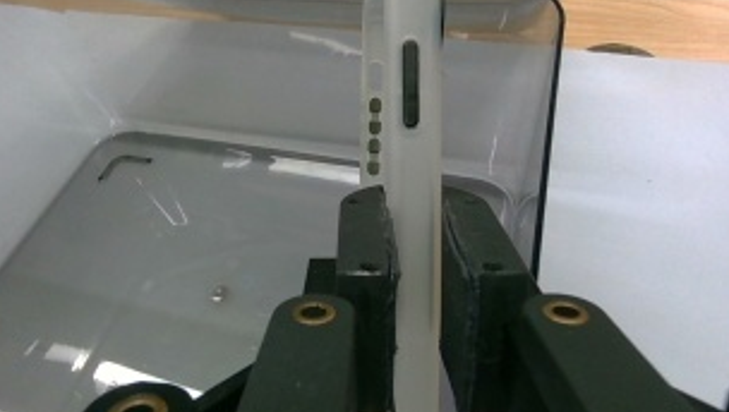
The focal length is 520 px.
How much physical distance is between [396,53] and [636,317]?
0.162 meters

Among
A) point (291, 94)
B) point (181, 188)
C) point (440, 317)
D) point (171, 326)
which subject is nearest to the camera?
point (440, 317)

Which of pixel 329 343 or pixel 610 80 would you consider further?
pixel 610 80

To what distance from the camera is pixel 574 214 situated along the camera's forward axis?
0.224 m

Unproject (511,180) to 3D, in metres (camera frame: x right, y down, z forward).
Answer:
(0.067, -0.011, 0.235)

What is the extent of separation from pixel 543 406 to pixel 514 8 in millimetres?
135

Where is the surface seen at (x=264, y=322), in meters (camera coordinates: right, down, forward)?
(-0.040, 0.046, 0.209)

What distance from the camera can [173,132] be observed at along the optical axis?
0.283 metres

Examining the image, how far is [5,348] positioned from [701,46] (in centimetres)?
39.2

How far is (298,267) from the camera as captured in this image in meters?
0.223

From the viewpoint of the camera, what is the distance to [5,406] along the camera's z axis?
0.200 m

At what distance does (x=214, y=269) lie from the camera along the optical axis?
22.8cm

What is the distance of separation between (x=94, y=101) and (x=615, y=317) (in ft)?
0.885

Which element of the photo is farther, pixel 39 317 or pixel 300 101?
pixel 300 101

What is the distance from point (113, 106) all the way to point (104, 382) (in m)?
0.157

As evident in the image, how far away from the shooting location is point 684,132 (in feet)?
0.799

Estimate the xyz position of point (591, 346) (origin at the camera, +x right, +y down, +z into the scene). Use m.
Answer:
(0.028, 0.017, 0.064)

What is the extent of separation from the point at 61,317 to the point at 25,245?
50 mm

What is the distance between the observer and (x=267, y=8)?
200 millimetres

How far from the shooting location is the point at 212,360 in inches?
7.96

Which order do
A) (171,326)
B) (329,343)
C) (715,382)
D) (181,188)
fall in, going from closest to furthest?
(329,343) < (715,382) < (171,326) < (181,188)

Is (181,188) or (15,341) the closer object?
(15,341)

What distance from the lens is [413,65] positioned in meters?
0.081
